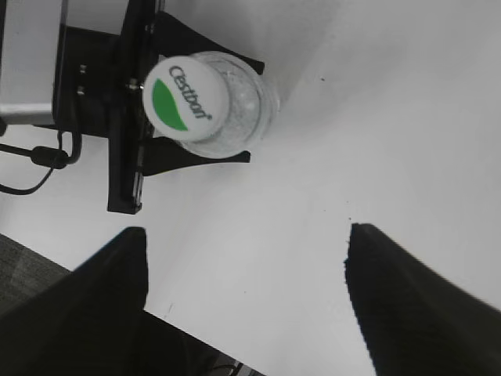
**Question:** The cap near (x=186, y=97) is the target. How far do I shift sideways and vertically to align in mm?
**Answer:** Left 22 mm, then up 40 mm.

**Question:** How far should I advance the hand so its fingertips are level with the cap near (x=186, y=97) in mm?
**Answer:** 42 mm.

